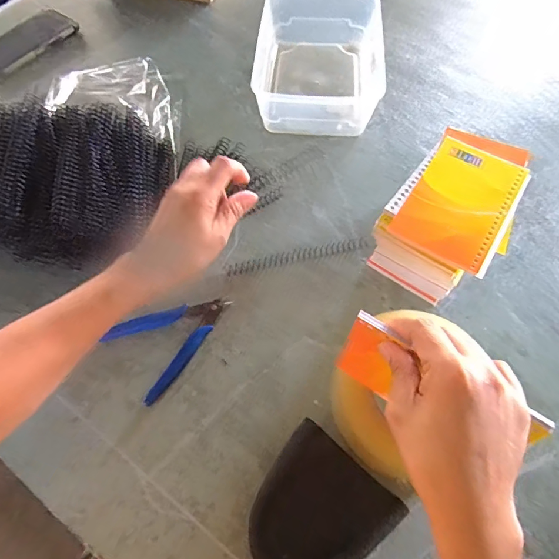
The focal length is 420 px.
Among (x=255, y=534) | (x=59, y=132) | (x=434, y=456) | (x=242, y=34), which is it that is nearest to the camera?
(x=434, y=456)

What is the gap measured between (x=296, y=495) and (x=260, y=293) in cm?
18.9

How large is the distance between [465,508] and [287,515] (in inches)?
6.25

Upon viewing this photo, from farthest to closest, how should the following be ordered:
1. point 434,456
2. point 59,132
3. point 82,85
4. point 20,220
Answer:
point 82,85
point 59,132
point 20,220
point 434,456

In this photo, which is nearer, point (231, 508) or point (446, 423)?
point (446, 423)

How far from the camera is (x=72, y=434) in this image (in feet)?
1.26

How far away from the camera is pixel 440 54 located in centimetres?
64.1

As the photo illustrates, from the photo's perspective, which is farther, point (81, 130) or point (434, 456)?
point (81, 130)

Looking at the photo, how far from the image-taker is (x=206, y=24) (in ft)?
2.23

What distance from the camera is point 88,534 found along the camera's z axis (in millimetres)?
345

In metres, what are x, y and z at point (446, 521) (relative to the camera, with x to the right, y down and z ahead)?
(0.084, 0.122, 0.220)

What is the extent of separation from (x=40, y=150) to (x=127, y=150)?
85 millimetres

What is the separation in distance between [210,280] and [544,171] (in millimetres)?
420

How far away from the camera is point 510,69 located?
61.8 centimetres

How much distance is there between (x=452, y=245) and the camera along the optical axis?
36.2 cm

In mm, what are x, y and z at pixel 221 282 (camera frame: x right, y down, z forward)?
(-62, 3, 444)

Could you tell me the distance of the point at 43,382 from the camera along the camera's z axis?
1.027ft

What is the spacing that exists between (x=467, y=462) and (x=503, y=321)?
0.830ft

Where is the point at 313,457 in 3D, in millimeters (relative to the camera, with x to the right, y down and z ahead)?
(27, 142, 346)

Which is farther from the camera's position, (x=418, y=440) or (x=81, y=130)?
(x=81, y=130)

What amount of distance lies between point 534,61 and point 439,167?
0.39 metres

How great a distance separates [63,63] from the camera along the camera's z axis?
2.110ft

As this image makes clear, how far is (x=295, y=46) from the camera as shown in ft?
2.04
